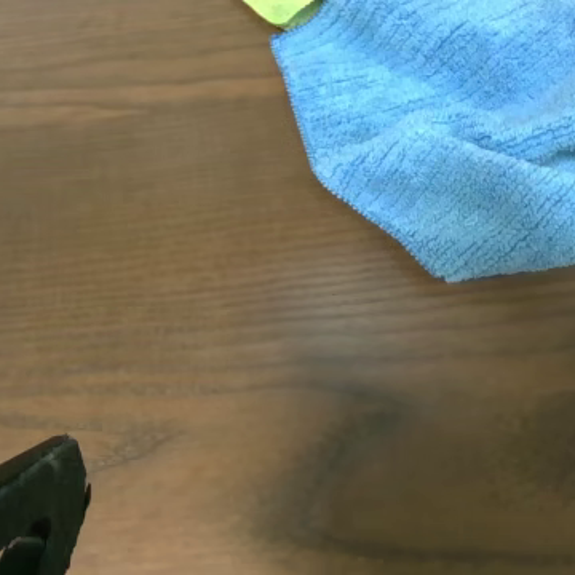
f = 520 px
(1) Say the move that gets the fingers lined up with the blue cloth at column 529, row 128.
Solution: 0.083 m to the right, 0.041 m up
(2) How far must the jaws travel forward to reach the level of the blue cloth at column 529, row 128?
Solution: about 0.153 m
